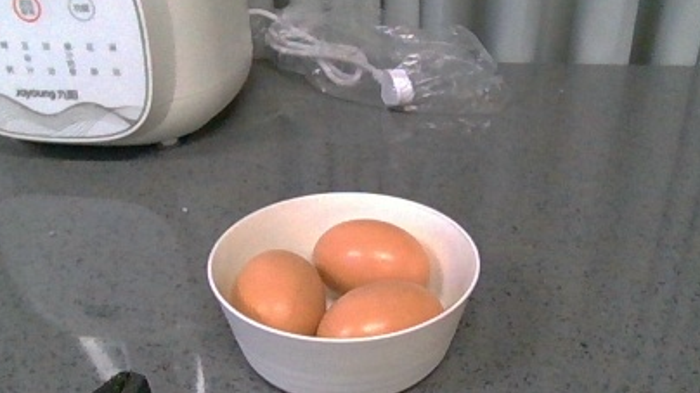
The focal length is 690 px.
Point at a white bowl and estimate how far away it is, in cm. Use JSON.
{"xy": [343, 371], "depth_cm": 27.0}
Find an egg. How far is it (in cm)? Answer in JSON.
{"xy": [382, 307], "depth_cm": 27.9}
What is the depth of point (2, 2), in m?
0.442
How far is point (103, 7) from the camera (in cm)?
43.8
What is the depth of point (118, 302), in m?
0.358
